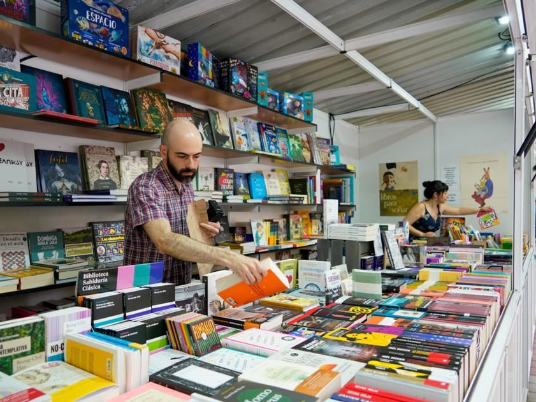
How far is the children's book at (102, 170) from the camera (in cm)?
297.7
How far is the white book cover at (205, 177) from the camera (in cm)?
397.9
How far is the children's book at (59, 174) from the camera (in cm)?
278.9
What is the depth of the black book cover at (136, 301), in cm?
155.4
